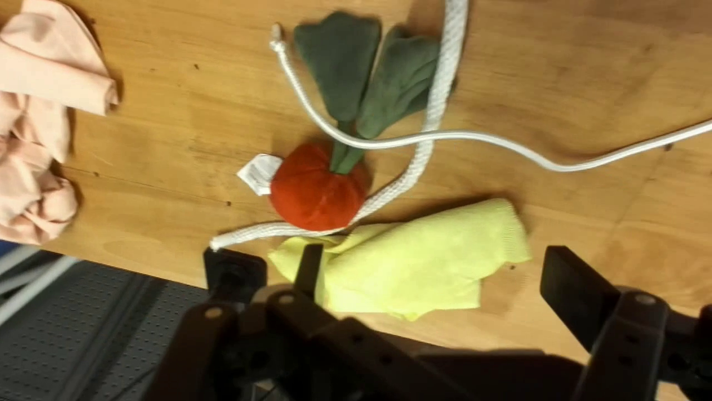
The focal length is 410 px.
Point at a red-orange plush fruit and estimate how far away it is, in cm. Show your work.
Pixel: (317, 198)
Endpoints: (279, 168), (357, 209)
Size in the image = √((357 - 279)² + (209 - 168)²) = 88 px
Real size ≈ 7.2 cm
Depth = focal length × real size / size in the image = 410 × 7.2 / 88 = 33.5 cm
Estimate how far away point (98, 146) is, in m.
0.424
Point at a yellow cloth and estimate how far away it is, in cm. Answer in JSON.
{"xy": [404, 269], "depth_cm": 37.8}
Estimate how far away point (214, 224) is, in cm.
45.3
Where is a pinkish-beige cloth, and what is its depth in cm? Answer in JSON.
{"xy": [55, 78], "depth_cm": 34.7}
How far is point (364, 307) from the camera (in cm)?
42.6
